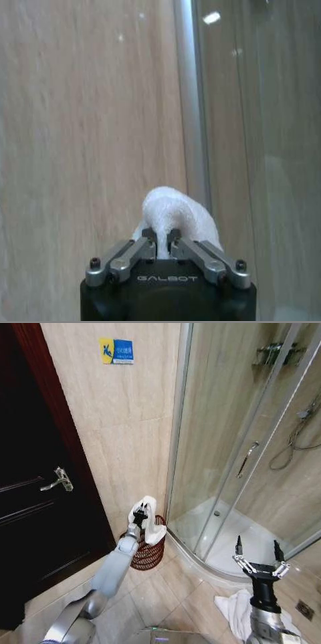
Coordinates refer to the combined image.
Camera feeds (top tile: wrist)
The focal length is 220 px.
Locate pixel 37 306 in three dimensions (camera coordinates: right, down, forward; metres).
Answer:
(-0.128, 0.114, 0.217)

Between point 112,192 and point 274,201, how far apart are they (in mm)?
296

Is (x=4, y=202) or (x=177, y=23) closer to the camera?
(x=4, y=202)

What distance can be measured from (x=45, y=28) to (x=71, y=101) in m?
0.07

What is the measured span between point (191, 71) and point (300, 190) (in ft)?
0.87

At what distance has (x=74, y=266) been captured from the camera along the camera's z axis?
0.25 metres

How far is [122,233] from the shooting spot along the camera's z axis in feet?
1.02

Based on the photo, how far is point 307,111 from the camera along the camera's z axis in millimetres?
372

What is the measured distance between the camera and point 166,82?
16.46 inches

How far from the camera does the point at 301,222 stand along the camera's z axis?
38.3 cm

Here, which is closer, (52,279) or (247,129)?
(52,279)

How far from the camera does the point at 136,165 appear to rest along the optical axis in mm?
341

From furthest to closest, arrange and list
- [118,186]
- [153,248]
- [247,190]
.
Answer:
[247,190]
[118,186]
[153,248]

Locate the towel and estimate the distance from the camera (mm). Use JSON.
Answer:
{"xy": [177, 214], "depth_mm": 198}

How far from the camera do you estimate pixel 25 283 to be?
0.21 metres

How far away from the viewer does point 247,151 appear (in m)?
0.43

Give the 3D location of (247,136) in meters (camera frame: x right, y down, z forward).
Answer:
(0.169, -0.034, 0.431)

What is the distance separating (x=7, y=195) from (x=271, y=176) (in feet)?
1.34
